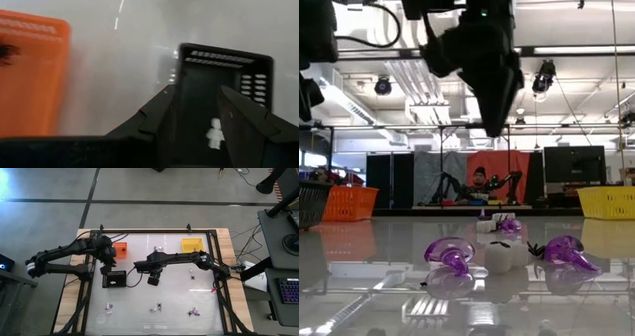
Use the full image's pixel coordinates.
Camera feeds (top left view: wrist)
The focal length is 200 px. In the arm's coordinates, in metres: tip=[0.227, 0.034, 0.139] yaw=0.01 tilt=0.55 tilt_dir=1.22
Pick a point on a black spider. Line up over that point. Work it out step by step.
Black spider: pixel (1, 51)
Spot straight below the gripper: (162, 93)
Gap right in the image ≈ -0.174 m
Gap up in the image ≈ 0.044 m
Image right, in the arm's axes = (cos(yaw), sin(yaw)) = (cos(0.01), sin(0.01)) = (1.000, 0.010)
Image up, in the arm's axes = (-sin(yaw), cos(yaw)) = (-0.010, 1.000)
Move = gap right × image right + gap up × image up = -0.174 × (1.000, 0.010) + 0.044 × (-0.010, 1.000) = (-0.174, 0.042) m
Target = tip + move = (0.227, 0.034) + (-0.174, 0.042) = (0.053, 0.076) m
Length of the move = √((-0.174)² + 0.042²) = 0.179 m
Lined up already (within 0.02 m)? 0.179 ≥ 0.02, so no
